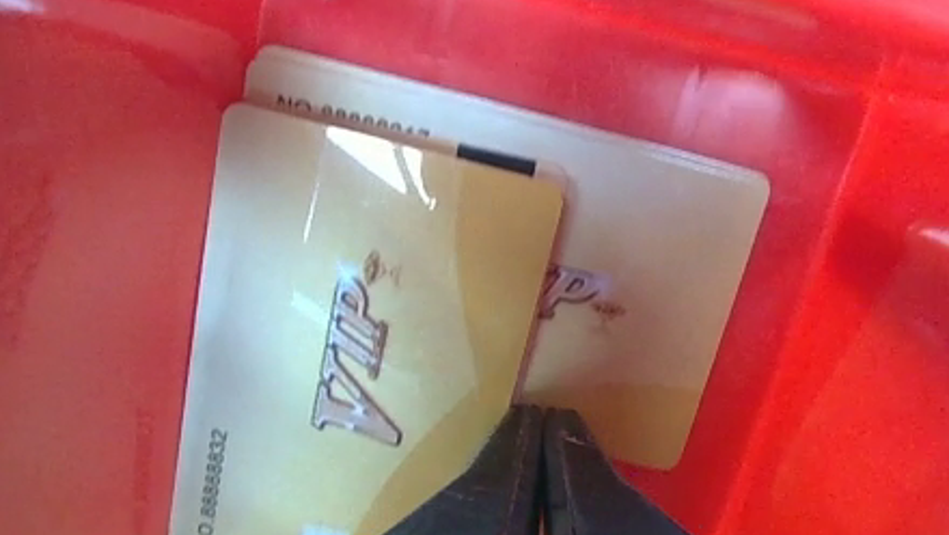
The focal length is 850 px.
A person stands opposite the camera, facing it. Is 'reach left from the gold-tan card at (376, 268)' the right advice for getting the gold credit card at (658, 229)?
[1] no
[2] yes
2
If a plate must go to the left of both the gold-tan card at (376, 268) and the gold credit card at (658, 229) in the image, which one must it go beside, the gold credit card at (658, 229) or the gold-tan card at (376, 268)?
[1] the gold credit card
[2] the gold-tan card
2
